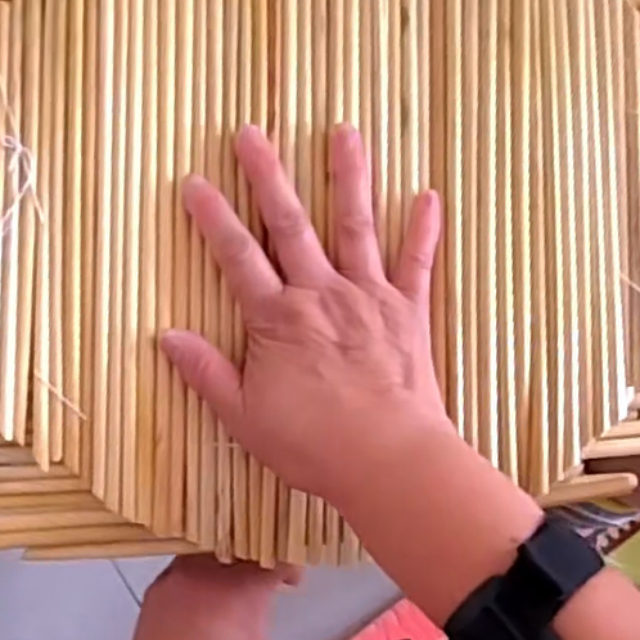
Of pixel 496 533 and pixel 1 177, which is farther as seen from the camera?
pixel 1 177

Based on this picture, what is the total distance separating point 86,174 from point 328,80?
121 millimetres

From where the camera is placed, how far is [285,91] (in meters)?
0.400

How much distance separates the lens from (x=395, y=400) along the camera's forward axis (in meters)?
0.352

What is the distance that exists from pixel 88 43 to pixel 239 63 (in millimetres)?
71

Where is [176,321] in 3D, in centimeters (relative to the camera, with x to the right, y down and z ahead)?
(-6.7, 0.1, 38.8)

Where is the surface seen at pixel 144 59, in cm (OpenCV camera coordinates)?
(-8.2, -12.1, 39.4)

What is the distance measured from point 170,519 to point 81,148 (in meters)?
0.177

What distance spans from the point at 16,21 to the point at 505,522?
1.019 feet

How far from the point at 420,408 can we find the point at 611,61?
0.190 meters

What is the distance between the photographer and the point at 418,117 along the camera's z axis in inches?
15.86

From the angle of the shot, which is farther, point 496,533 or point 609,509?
point 609,509

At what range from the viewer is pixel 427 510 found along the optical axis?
0.323 m

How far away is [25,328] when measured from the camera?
1.245ft

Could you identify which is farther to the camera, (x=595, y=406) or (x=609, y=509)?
(x=609, y=509)

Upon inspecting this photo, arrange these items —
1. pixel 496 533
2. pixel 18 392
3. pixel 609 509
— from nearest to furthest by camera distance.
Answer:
pixel 496 533 < pixel 18 392 < pixel 609 509

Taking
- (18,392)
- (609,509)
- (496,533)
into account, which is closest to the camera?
(496,533)

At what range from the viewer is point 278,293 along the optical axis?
1.222 feet

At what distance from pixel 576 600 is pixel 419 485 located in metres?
0.069

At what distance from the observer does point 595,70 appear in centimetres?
40.9

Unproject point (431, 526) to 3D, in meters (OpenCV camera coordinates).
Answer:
(0.042, 0.079, 0.321)

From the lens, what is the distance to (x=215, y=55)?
398 mm

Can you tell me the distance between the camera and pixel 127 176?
0.389m
